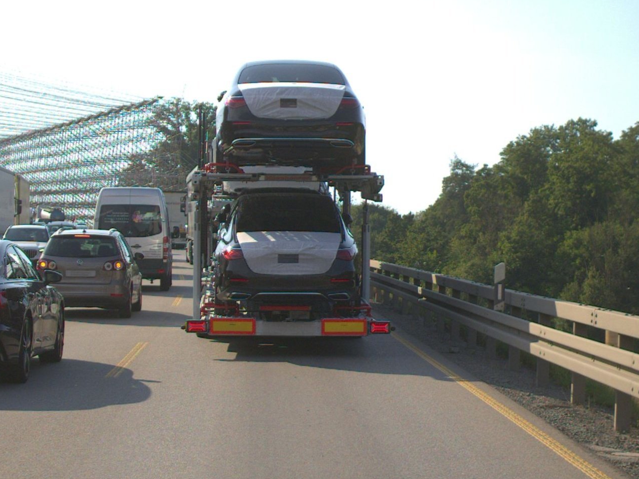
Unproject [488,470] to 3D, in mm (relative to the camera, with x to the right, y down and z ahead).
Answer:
(1121, 1519, 11391)

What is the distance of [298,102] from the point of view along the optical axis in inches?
820

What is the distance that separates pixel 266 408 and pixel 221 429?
160 cm

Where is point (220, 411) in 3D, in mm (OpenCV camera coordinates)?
(-855, 1474, 14836)

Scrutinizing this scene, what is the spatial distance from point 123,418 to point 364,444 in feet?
7.97

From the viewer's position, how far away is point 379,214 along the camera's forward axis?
80.3ft

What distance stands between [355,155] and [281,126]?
5.41ft

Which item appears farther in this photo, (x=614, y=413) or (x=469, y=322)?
(x=469, y=322)

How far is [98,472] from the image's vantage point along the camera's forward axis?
35.7ft

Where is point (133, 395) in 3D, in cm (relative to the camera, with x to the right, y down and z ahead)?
(-174, 145, 1608)

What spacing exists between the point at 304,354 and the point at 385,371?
7.83 ft

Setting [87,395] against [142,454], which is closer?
[142,454]

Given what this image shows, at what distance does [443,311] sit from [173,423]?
1677 cm

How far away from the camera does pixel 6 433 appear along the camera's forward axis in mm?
13023

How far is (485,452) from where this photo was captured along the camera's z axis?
482 inches

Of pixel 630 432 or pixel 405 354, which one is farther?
pixel 405 354

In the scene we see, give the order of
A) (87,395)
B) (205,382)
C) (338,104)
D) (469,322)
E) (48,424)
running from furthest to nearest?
(469,322) → (338,104) → (205,382) → (87,395) → (48,424)

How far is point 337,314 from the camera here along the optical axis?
21948 millimetres

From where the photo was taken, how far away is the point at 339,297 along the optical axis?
2077 centimetres

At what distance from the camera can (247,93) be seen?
2111 centimetres

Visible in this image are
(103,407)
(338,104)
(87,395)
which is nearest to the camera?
(103,407)

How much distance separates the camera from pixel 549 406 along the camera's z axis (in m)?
15.8

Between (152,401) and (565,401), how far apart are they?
3.97 metres
